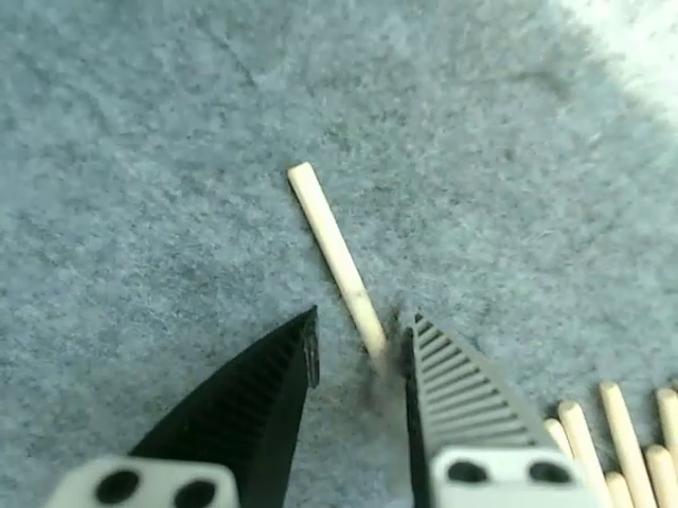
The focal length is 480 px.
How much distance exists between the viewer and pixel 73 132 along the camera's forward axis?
0.109 meters

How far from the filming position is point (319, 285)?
12.3 cm

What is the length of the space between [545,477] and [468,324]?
0.175ft

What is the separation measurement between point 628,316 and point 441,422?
69 millimetres

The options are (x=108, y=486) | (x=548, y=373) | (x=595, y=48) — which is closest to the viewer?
(x=108, y=486)

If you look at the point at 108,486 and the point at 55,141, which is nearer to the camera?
the point at 108,486

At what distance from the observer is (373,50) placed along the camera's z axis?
0.103 meters

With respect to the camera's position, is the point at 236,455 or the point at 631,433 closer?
the point at 236,455

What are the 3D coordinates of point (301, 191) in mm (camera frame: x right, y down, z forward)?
(-9, -15, 113)

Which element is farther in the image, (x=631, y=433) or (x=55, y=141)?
(x=631, y=433)

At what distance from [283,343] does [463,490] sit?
5.3cm

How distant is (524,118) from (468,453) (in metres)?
0.073

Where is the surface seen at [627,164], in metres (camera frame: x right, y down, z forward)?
(0.067, -0.021, 0.111)

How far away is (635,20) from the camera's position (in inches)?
3.94

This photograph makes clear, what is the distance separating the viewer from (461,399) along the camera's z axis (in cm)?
9.6

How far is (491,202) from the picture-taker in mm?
115

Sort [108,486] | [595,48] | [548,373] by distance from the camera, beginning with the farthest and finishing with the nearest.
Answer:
[548,373]
[595,48]
[108,486]

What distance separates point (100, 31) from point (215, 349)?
0.261ft

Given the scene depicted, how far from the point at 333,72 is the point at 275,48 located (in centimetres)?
1.3

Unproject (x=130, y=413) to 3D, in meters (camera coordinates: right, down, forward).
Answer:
(-0.059, 0.045, 0.136)

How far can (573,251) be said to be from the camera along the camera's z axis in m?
0.119

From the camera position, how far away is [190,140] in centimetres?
11.0

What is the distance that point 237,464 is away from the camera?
0.083 m
